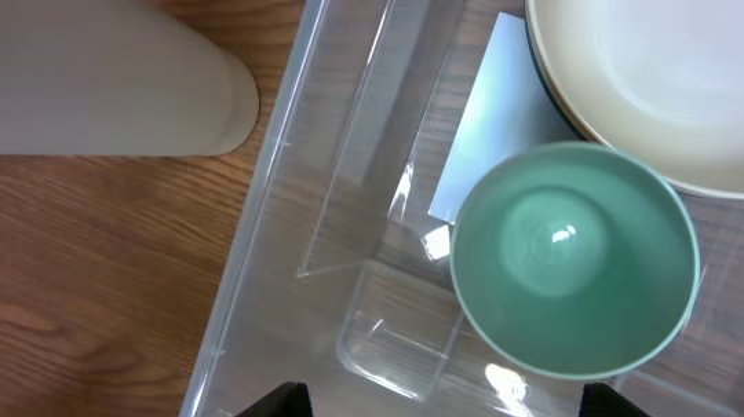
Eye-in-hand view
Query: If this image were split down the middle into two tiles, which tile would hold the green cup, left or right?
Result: right
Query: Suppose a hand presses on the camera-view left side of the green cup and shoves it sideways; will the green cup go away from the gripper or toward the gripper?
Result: away from the gripper
